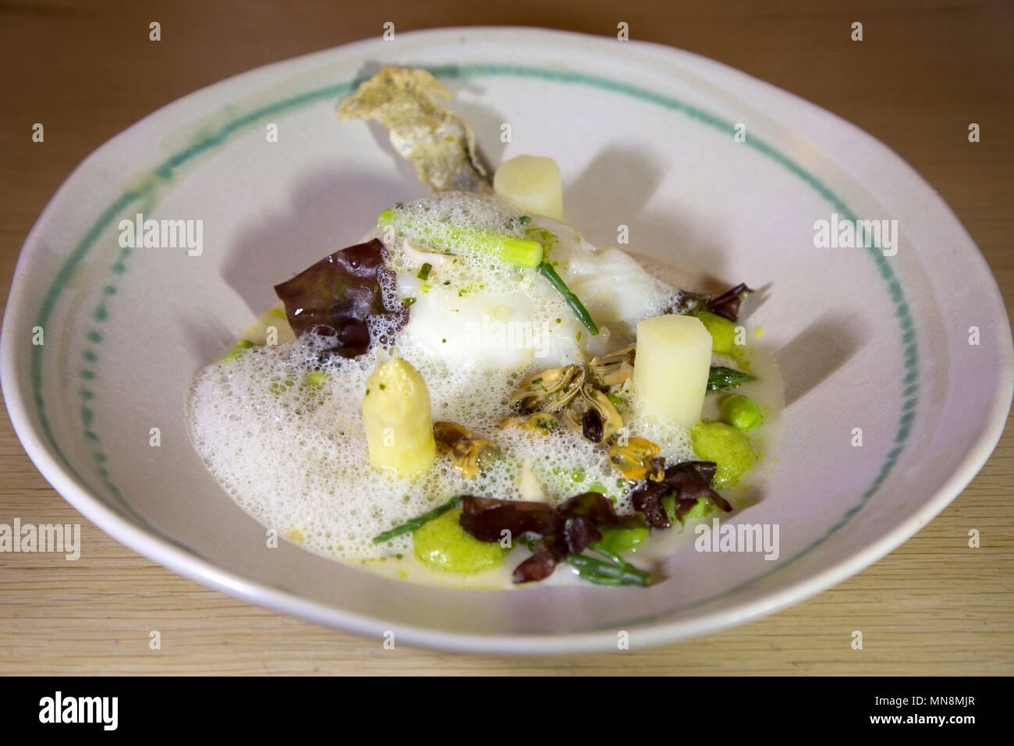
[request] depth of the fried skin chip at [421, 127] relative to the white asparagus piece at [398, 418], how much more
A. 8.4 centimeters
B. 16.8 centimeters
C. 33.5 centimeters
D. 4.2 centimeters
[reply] A. 8.4 centimeters
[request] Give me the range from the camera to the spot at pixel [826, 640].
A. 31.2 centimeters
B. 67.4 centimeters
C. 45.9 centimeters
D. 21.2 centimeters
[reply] A. 31.2 centimeters
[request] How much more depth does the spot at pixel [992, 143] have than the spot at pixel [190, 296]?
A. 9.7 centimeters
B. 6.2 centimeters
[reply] B. 6.2 centimeters
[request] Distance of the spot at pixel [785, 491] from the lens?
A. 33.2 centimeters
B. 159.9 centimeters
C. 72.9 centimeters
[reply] A. 33.2 centimeters
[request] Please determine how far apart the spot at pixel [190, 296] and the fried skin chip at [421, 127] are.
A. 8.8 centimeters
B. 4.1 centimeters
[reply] A. 8.8 centimeters
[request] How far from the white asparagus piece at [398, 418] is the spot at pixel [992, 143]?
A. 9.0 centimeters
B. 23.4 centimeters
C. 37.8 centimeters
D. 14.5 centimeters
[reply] B. 23.4 centimeters
